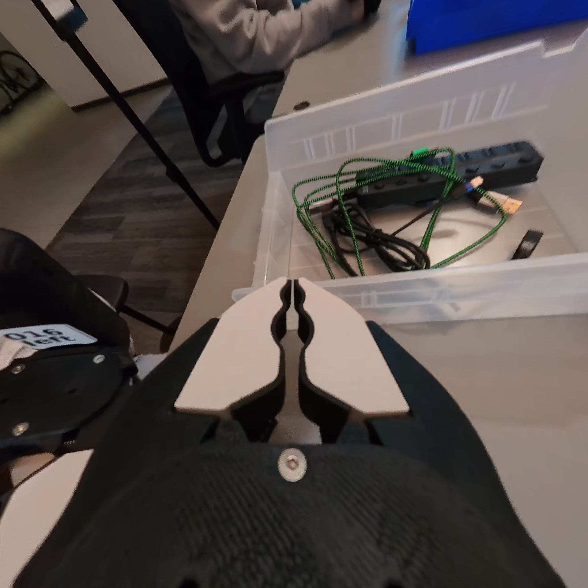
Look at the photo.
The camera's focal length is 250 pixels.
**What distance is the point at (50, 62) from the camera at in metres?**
3.21

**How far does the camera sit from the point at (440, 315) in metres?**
0.21

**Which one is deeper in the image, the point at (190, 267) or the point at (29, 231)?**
point at (29, 231)

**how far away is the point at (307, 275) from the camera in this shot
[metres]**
0.28

